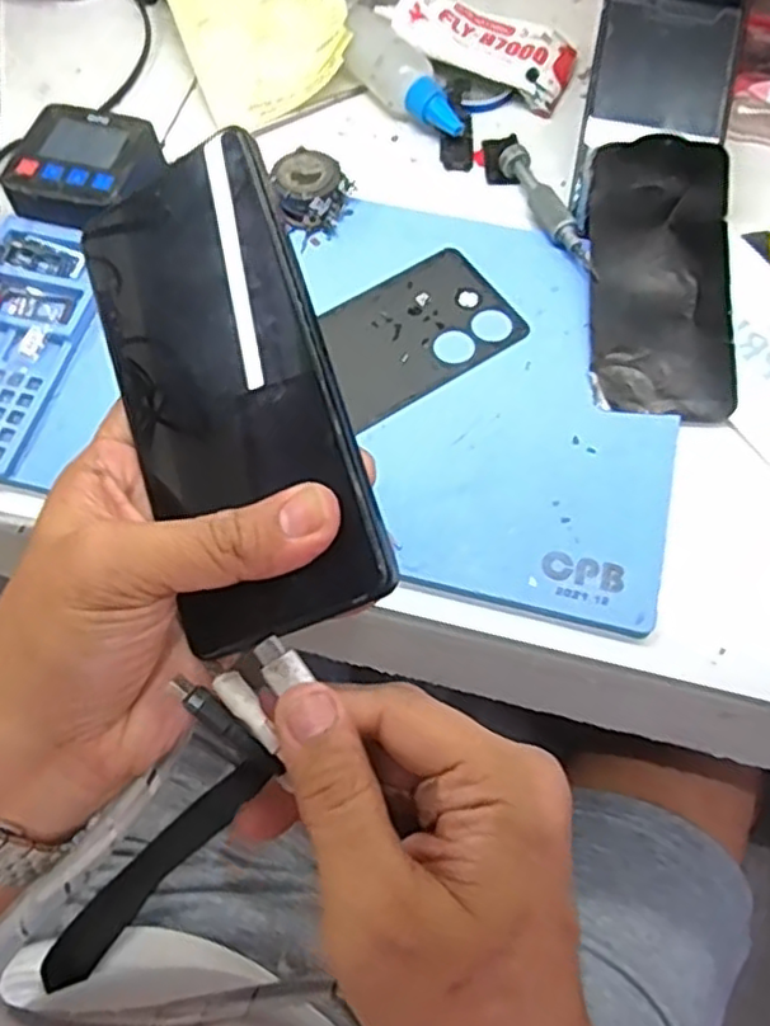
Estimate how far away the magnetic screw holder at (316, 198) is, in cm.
44.7
